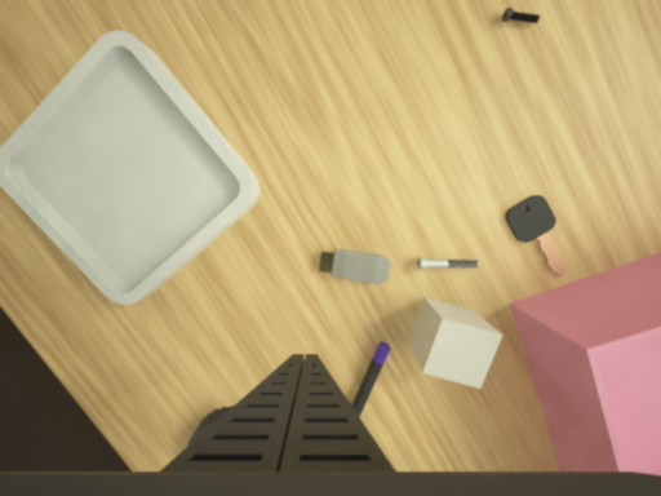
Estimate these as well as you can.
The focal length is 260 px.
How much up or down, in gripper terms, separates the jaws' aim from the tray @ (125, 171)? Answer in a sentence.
In the end effector frame, the vertical misalignment between the approach axis and the tray @ (125, 171) is 7.9 cm up.
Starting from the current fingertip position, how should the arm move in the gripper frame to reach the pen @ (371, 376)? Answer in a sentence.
To touch the pen @ (371, 376), the robot must shift its gripper 3.9 cm to the right, 6.1 cm down and 7.1 cm forward.
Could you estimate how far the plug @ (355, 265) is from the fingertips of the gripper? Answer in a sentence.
From the fingertips, the distance to the plug @ (355, 265) comes to 8.1 cm.
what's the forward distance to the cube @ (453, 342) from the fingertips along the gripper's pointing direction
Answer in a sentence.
Measured along the approach axis, the fingertips are short of the cube @ (453, 342) by 4.3 cm.
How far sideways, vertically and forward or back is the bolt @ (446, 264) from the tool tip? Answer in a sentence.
For the jaws to reach the bolt @ (446, 264), they need to travel 8.5 cm to the right, 2.0 cm up and 7.2 cm forward.
